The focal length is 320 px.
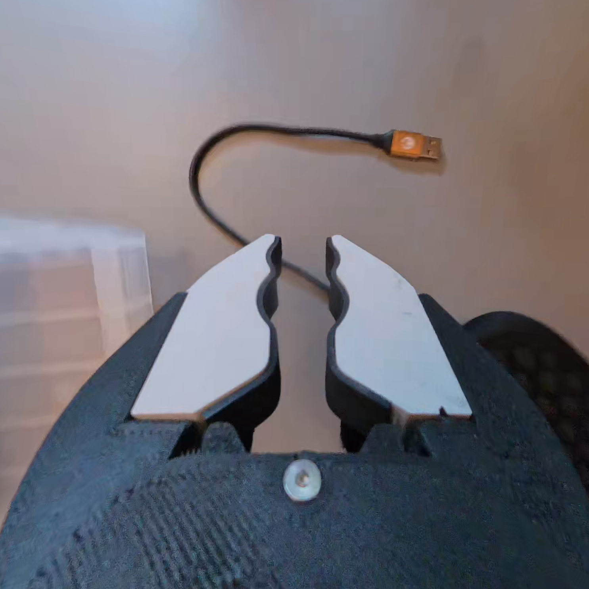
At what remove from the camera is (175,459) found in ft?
0.185

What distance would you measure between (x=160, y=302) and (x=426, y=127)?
0.205 m

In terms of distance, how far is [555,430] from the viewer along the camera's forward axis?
8.06 inches

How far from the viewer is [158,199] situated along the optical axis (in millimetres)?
201

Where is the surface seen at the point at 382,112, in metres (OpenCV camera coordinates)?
(0.056, -0.115, 0.187)

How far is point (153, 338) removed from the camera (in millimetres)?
82

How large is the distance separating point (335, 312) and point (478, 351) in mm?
46

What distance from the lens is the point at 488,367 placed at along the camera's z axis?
0.073 meters

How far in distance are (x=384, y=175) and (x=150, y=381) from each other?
7.04 inches

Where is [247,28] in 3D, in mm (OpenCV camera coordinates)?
(-28, -163, 178)

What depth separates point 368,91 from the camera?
0.605 ft

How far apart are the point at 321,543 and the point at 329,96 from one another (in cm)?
21.0

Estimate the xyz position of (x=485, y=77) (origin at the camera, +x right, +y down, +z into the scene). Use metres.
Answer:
(0.120, -0.136, 0.181)

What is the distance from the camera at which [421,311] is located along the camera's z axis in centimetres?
8.9

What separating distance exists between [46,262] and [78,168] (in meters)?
0.064

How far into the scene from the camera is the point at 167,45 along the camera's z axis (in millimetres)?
181

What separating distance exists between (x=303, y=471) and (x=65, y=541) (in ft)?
0.110

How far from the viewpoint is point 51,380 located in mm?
225
